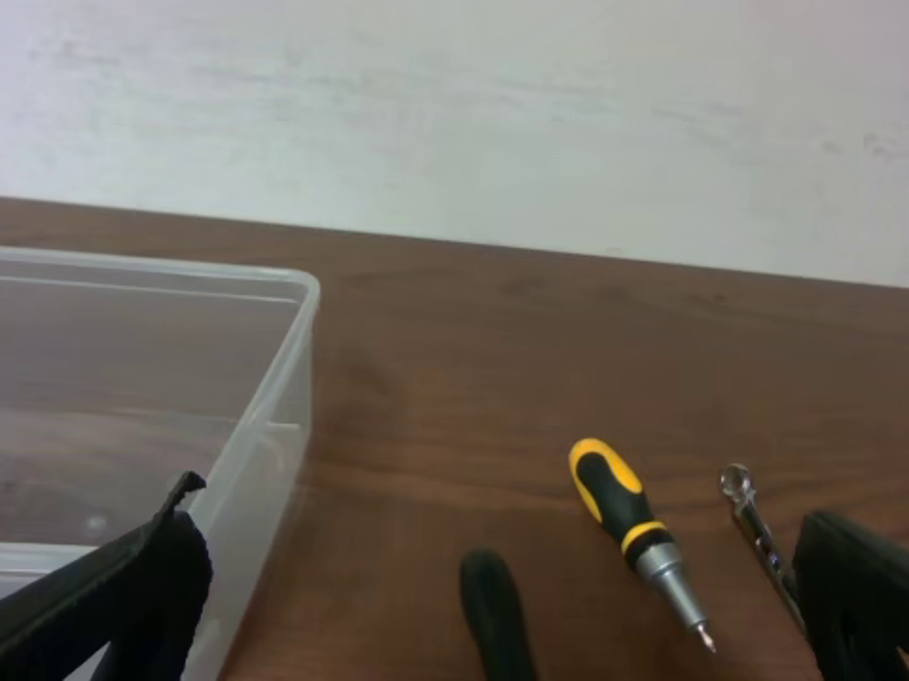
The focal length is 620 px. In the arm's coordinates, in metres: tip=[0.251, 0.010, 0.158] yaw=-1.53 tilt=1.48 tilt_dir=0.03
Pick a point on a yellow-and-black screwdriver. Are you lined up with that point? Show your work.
Yellow-and-black screwdriver: at (606, 483)
Where the gripper would land if lowered vertically: below the picture
Gap right in the picture ≈ 0.064 m
Gap up in the picture ≈ 0.169 m
Picture right, in the arm's axes = (cos(yaw), sin(yaw)) = (cos(-1.53), sin(-1.53)) = (0.041, -0.999)
Picture up, in the arm's axes = (-sin(yaw), cos(yaw)) = (0.999, 0.041)
Move = gap right × picture right + gap up × picture up = 0.064 × (0.041, -0.999) + 0.169 × (0.999, 0.041) = (0.171, -0.057) m
Target = tip + move = (0.251, 0.010) + (0.171, -0.057) = (0.422, -0.047) m
Length of the move = √(0.171² + (-0.057)²) = 0.180 m
Lined up (within 0.02 m)? 0.180 ≥ 0.02, so no
